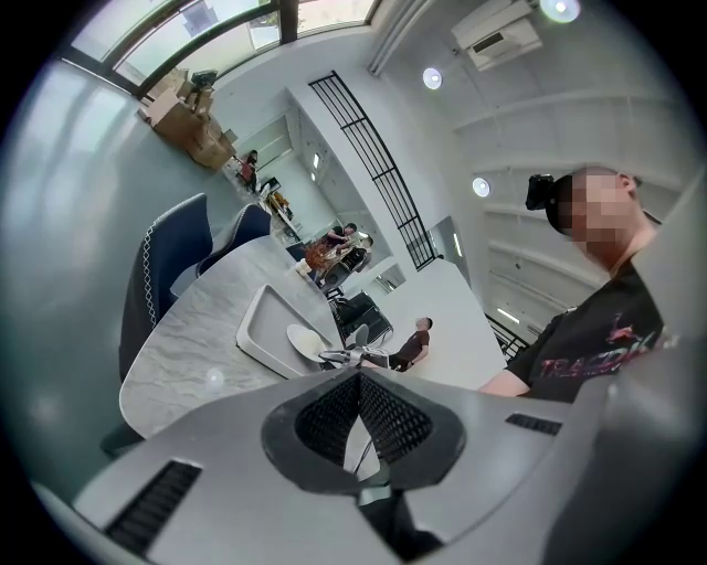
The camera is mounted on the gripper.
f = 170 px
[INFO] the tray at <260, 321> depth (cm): 37
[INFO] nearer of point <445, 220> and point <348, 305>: point <348, 305>
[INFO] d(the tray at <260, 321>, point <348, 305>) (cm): 334
